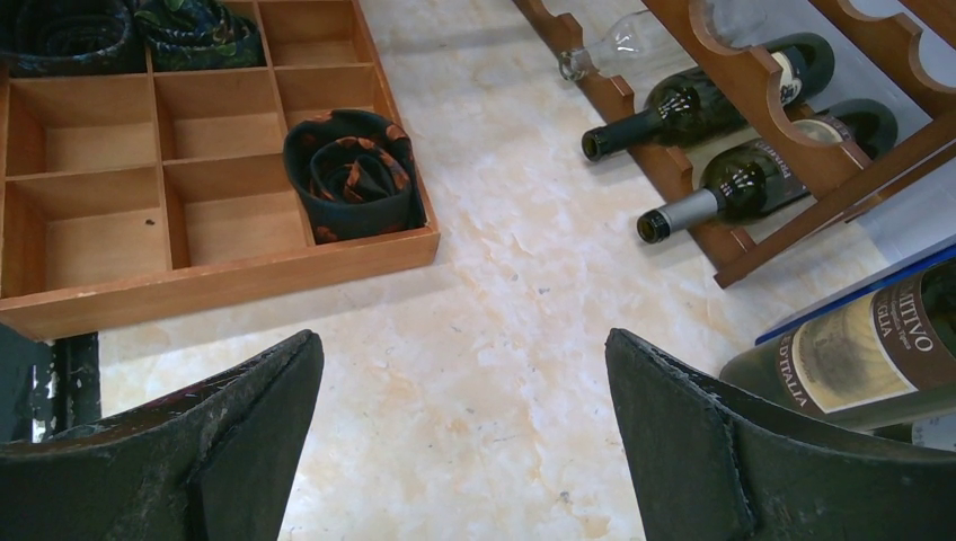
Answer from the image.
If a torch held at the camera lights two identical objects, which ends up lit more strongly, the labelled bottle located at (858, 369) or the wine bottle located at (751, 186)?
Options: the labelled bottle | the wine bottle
the labelled bottle

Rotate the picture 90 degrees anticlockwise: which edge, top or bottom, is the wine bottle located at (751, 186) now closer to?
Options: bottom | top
top

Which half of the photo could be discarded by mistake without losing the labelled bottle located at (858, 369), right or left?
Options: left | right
left

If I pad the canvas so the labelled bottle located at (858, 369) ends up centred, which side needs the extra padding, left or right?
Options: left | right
right

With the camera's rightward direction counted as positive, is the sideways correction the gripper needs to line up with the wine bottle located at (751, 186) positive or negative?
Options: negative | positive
positive

